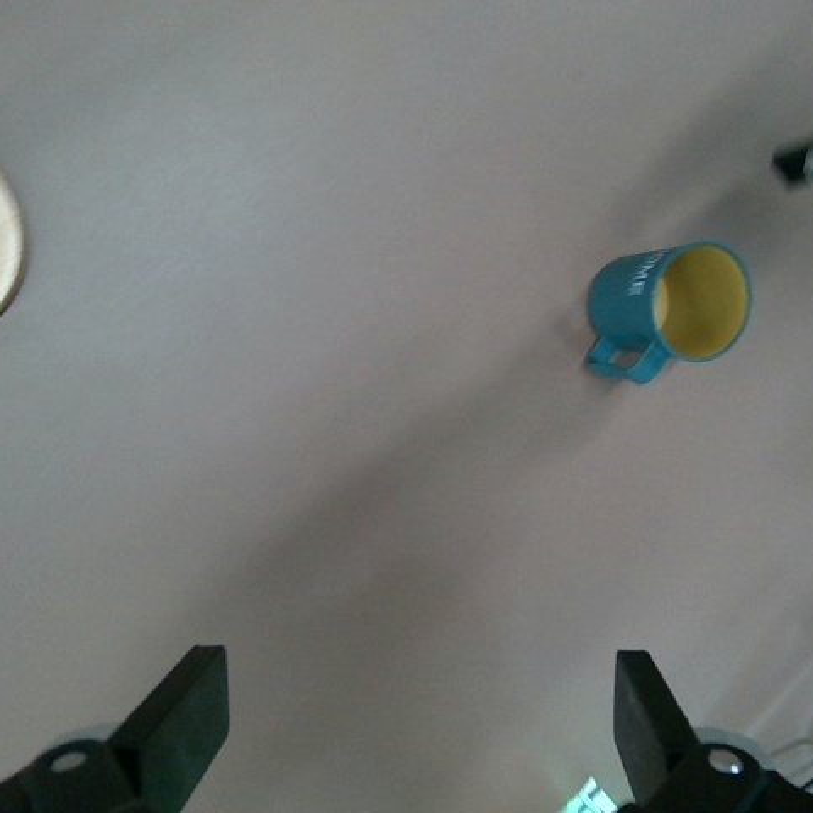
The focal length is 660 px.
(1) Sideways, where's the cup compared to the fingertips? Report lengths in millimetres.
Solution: 171mm to the right
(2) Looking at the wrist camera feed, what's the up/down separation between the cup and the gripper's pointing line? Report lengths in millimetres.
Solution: 117mm up
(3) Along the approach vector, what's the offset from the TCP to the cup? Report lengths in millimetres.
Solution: 359mm
